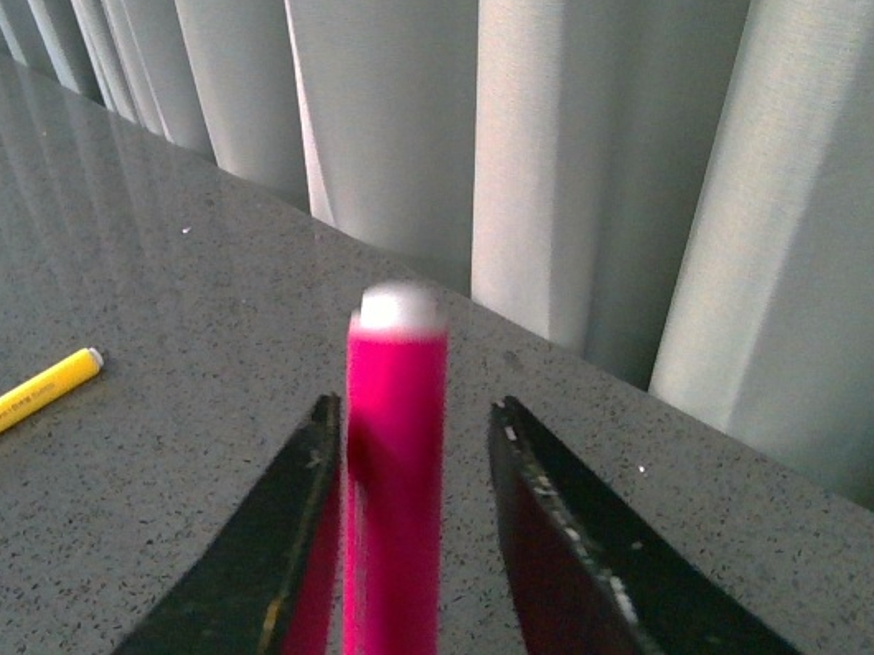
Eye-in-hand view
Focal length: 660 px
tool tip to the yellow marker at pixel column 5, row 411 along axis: 179 mm
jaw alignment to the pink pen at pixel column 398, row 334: 1 mm to the left, 16 mm up
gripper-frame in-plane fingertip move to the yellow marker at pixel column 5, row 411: 187 mm to the left, 165 mm down
